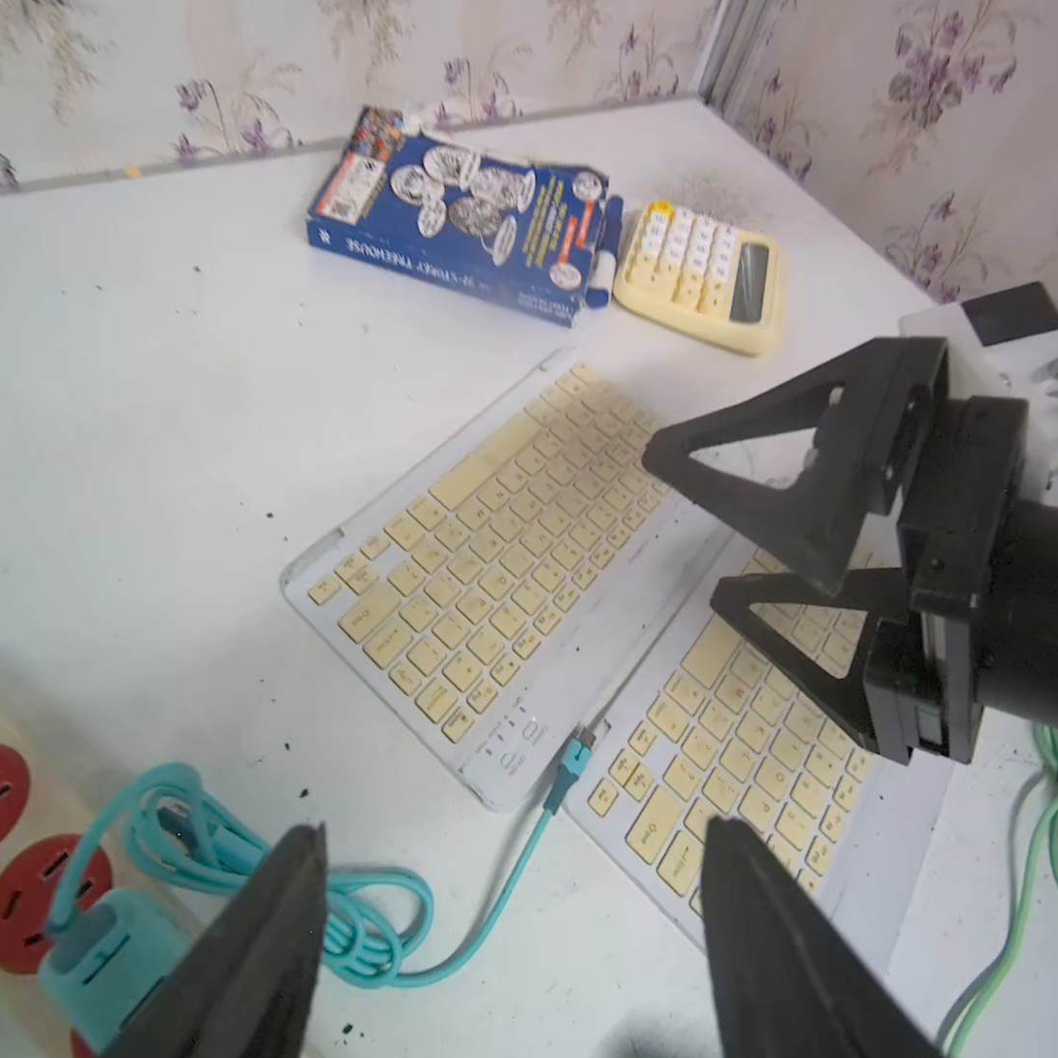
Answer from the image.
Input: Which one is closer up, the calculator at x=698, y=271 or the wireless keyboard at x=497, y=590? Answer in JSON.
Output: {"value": "wireless keyboard"}
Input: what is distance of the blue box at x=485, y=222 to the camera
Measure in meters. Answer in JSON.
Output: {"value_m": 0.470}
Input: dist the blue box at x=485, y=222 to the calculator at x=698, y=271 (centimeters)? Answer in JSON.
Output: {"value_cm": 16.4}
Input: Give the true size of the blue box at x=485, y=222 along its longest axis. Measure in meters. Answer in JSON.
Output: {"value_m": 0.196}
